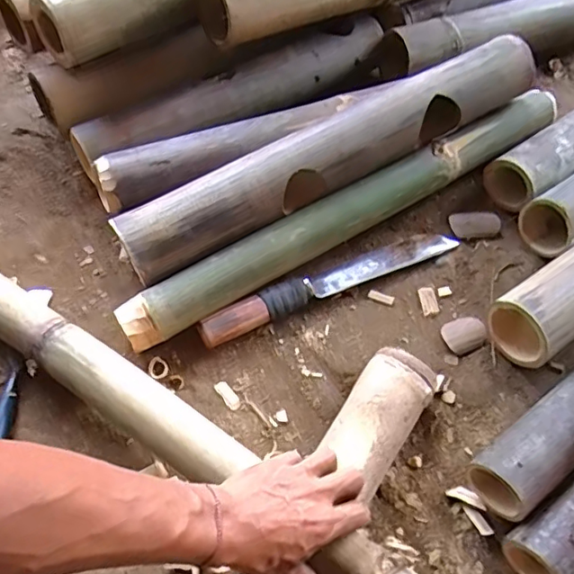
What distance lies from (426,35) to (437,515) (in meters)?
0.665

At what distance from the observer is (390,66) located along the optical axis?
0.867m

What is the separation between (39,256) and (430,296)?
0.479 meters

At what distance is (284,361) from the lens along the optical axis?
24.32 inches

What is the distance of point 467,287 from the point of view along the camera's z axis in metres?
0.685

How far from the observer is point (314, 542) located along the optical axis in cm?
40.7

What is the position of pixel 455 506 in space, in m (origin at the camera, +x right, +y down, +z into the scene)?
(0.173, 0.226, 0.558)

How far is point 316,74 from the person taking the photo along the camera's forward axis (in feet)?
2.534

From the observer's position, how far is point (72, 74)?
0.665 metres

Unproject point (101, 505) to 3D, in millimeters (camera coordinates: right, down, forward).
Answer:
(-103, 121, 302)

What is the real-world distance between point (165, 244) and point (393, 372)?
0.278 metres

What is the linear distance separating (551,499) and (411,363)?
0.585 feet

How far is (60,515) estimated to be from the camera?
279 millimetres

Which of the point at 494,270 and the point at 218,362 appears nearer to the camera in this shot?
the point at 218,362

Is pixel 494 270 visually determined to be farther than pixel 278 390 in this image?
Yes

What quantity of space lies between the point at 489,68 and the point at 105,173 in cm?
49.7

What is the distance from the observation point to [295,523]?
1.327ft

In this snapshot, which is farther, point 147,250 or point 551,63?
point 551,63

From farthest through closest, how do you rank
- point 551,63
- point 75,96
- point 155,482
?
point 551,63 > point 75,96 > point 155,482

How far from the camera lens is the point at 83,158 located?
2.198 ft

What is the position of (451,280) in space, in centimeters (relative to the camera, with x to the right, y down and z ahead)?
(20.8, -0.9, 68.7)

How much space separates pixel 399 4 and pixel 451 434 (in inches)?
25.12

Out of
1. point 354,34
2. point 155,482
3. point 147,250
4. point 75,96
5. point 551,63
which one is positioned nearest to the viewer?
point 155,482
